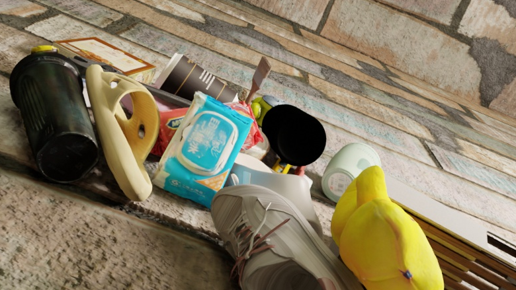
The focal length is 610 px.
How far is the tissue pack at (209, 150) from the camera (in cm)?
80.5
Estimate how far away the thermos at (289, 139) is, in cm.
106.4
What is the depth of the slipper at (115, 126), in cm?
79.4
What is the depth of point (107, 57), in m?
1.079
